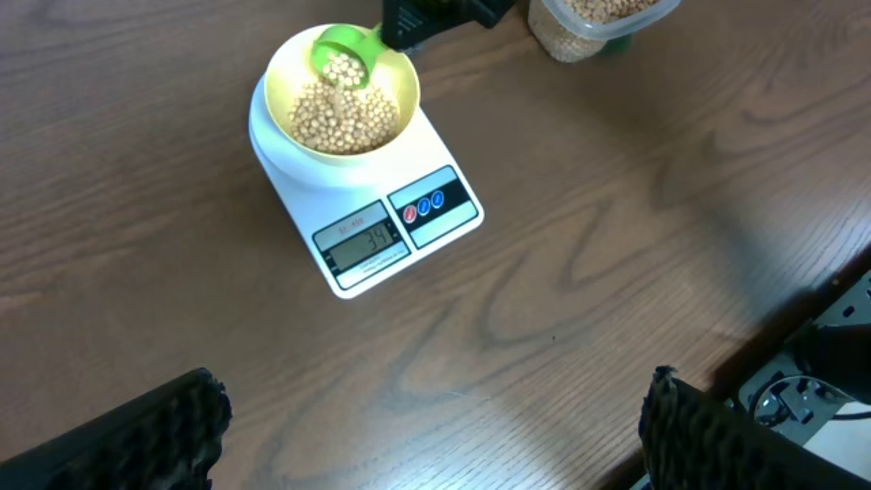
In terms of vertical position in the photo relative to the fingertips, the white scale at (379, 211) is further up.
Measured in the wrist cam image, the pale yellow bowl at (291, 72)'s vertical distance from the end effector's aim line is 0.040 metres up.
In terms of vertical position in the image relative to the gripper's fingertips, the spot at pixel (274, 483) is further down.
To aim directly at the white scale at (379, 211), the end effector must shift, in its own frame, down.
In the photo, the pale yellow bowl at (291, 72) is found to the left of the gripper.
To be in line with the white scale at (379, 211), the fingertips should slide 0.052 metres to the left.
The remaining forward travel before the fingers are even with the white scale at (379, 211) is 0.285 metres.
